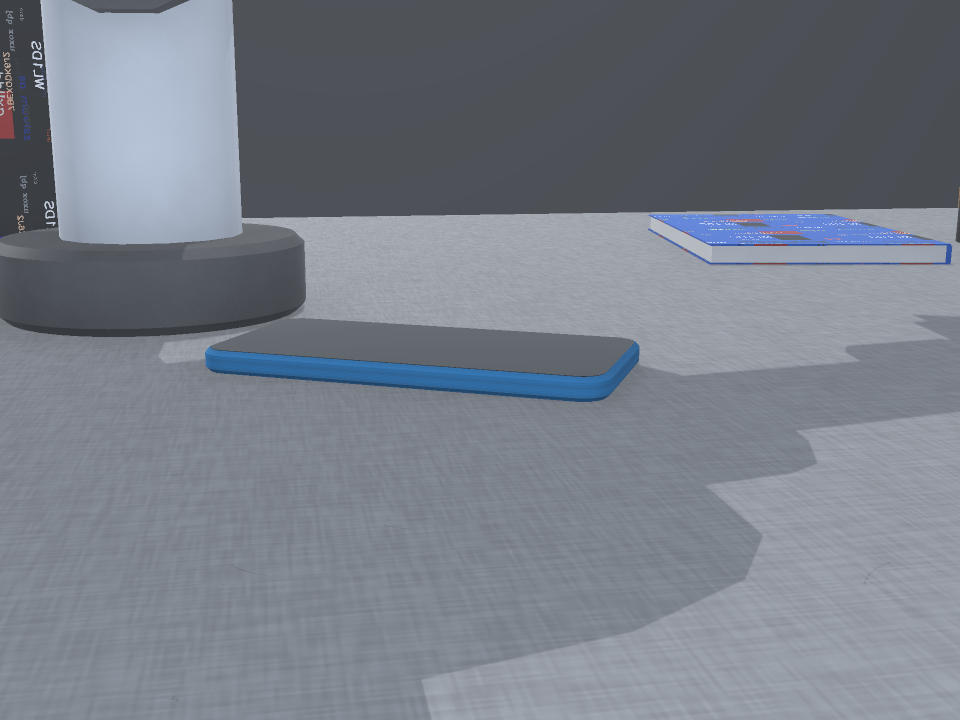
Prompt: Check whether the distance from the camera to the spot at (55, 22) is below 0.71 metres.
(A) Yes
(B) No
Response: (A) Yes

Prompt: depth from camera for the phone at (431, 358)
(A) 0.642 metres
(B) 0.370 metres
Response: (B) 0.370 metres

Prompt: Is the separation between the spot at (353, 511) and the camera under 0.2 metres?
(A) No
(B) Yes
Response: (A) No

